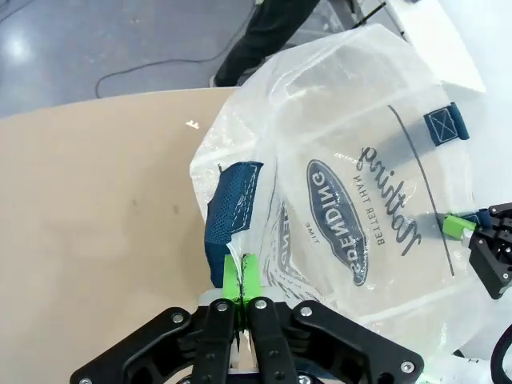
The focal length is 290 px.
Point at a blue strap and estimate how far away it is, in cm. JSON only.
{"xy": [230, 207], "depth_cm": 14.2}
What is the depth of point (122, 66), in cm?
132.0
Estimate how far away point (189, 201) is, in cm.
41.1
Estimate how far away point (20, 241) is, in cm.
30.7
